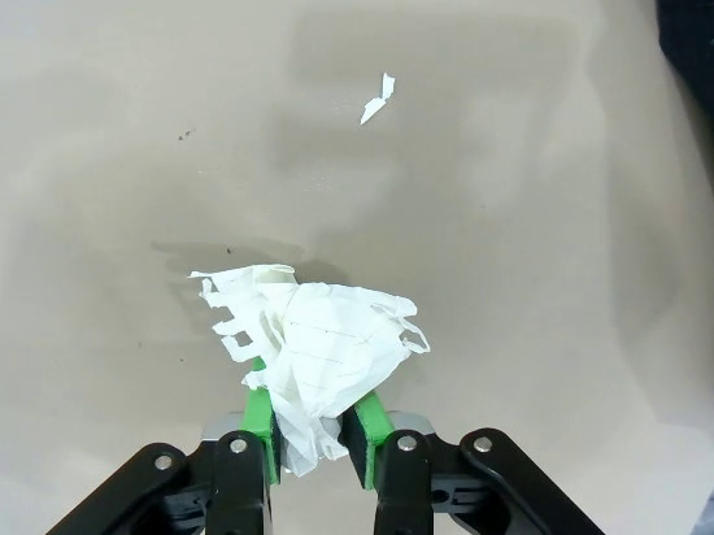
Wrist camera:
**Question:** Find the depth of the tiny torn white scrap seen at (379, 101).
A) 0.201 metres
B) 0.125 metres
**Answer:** B)

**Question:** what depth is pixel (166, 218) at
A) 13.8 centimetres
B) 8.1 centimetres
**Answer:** A)

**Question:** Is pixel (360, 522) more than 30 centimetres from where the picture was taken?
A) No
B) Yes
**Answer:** A)

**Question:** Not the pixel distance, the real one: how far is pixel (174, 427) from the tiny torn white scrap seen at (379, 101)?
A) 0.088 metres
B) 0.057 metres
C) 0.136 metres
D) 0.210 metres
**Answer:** C)

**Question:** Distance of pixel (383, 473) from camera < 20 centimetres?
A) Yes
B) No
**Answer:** A)

